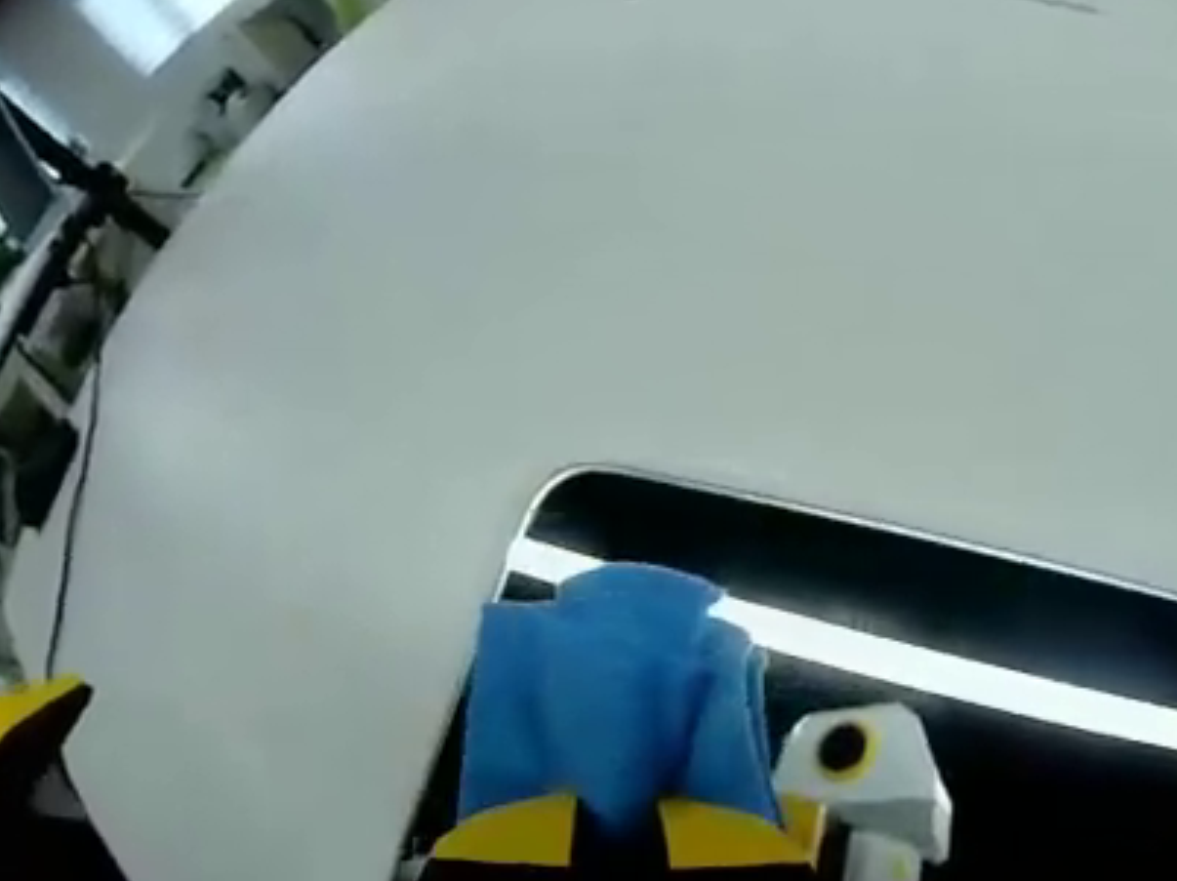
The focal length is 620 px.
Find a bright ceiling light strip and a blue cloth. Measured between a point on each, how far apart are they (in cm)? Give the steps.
Bright ceiling light strip: pixel (791, 633), depth ≈ 13.1 cm
Blue cloth: pixel (616, 698), depth ≈ 10.8 cm
Gap in the image plane ≈ 4.1 cm
Depth gap = 13.1 - 10.8 = 2.3 cm
Straight-line distance = √(gap in the image plane² + depth gap²) = √(4.1² + 2.3²) = 4.7 cm
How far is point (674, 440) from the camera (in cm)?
16.6
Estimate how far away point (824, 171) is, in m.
0.181
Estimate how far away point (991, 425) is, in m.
0.132
